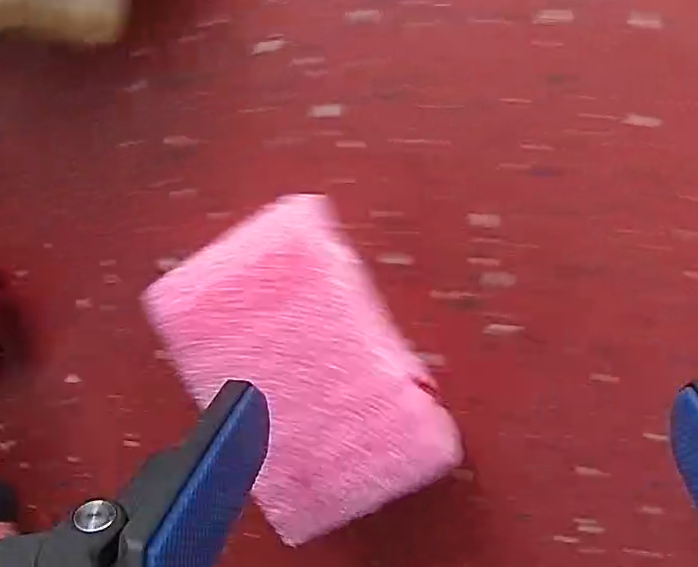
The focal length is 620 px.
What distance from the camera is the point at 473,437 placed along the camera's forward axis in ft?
0.47

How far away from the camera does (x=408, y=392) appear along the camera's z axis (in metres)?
0.12

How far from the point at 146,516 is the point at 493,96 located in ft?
0.36

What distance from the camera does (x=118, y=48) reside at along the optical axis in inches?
6.06

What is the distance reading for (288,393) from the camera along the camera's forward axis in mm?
127

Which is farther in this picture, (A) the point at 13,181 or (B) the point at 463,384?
(A) the point at 13,181

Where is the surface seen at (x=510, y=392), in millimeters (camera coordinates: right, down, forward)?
(37, 26, 140)

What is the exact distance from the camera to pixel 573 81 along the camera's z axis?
12.8cm

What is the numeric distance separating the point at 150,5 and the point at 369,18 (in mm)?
63

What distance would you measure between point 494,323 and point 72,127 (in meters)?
0.13

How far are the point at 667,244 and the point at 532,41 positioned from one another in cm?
5.7

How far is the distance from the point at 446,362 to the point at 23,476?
0.489ft

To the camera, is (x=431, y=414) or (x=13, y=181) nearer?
(x=431, y=414)

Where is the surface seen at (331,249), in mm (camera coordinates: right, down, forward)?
(-4, -7, 126)

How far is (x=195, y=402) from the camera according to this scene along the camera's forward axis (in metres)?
0.16

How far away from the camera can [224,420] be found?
0.347 feet

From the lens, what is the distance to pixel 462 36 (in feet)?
0.43

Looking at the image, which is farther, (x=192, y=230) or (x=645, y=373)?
(x=192, y=230)

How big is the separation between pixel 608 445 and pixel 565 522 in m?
0.02

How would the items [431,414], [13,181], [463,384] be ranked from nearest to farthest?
[431,414] → [463,384] → [13,181]

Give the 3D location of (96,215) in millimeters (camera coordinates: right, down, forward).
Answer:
(-71, -17, 161)

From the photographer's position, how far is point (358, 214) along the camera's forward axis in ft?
0.47

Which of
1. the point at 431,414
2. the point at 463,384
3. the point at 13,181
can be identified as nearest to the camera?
the point at 431,414
